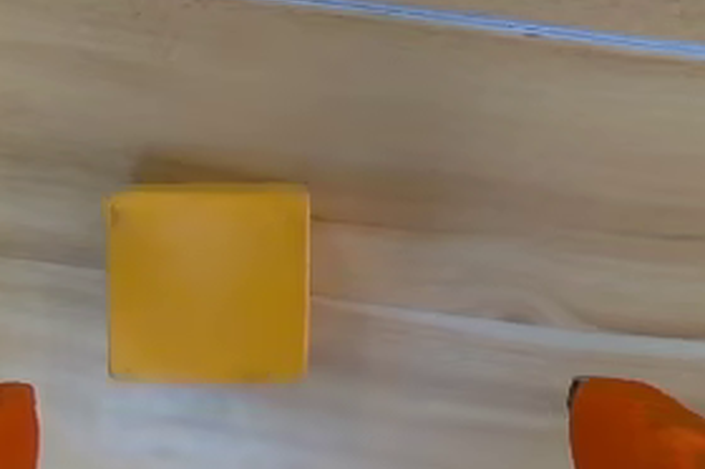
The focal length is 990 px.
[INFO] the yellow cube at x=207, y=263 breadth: 4.0 cm
